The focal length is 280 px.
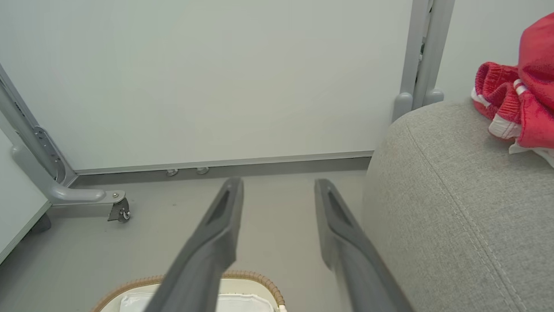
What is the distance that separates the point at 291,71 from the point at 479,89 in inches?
16.15

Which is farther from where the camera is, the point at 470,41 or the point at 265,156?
the point at 265,156

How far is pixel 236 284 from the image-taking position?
441 millimetres

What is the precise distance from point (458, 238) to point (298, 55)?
0.52 m

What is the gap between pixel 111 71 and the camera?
0.70 meters

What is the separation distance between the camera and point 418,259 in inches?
10.95

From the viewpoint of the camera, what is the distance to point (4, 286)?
2.095ft

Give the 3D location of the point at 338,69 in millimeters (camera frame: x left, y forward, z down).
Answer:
(-141, 671, -196)

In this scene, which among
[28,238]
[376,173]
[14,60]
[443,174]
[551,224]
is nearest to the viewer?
[551,224]

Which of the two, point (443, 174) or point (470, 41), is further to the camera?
point (470, 41)

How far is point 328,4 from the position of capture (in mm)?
601

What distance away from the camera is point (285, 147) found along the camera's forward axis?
79.4 cm

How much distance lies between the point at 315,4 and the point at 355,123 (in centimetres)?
29.4

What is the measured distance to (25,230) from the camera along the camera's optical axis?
26.87 inches

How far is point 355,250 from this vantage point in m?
0.08

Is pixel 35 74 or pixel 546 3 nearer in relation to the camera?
pixel 546 3

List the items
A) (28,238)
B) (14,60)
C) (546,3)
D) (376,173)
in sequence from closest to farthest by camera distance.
(376,173), (546,3), (14,60), (28,238)

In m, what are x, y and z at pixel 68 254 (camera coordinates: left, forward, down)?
(0.567, 0.712, 0.265)

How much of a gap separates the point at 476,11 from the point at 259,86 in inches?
18.74

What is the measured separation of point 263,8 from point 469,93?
519 millimetres

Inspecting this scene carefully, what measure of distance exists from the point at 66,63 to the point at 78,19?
0.399 feet

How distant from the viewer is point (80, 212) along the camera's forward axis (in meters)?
0.85

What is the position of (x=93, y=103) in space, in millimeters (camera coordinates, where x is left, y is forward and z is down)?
(491, 747, -142)
